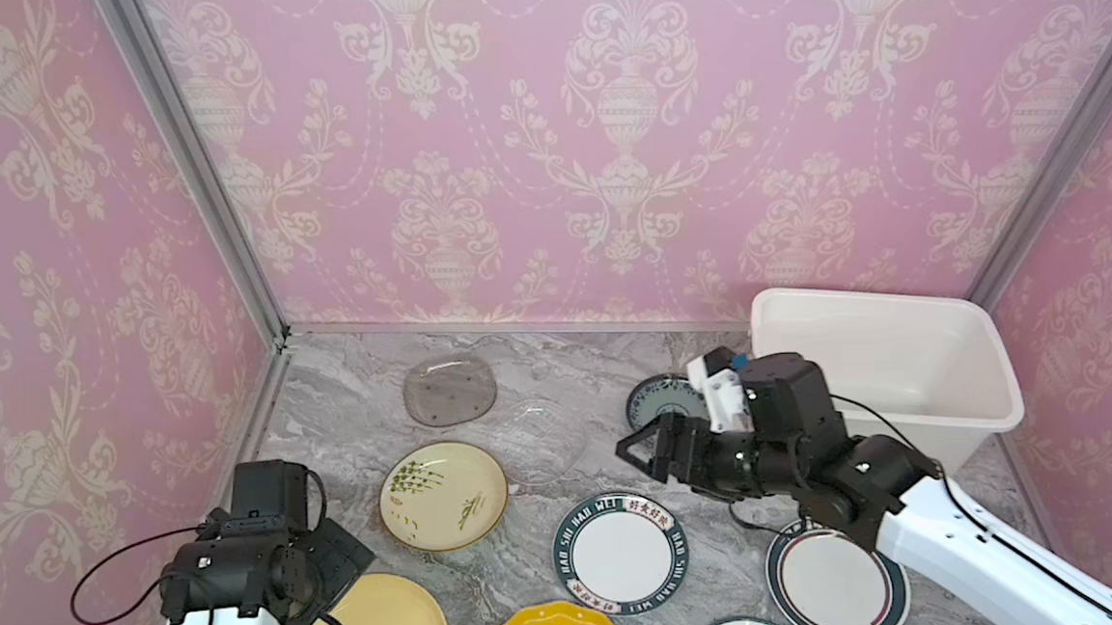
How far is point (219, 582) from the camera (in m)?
0.50
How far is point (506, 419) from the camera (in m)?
1.11
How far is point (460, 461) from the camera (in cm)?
102.6
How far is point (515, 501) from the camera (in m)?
1.02
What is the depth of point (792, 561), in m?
0.96
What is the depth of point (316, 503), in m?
1.02
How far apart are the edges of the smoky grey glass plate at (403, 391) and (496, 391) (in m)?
0.15
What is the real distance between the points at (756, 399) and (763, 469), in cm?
7.1
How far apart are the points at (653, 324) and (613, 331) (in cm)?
7.7
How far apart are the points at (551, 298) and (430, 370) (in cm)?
23.9
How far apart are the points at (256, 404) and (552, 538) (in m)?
0.59
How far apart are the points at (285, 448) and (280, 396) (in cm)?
12.1
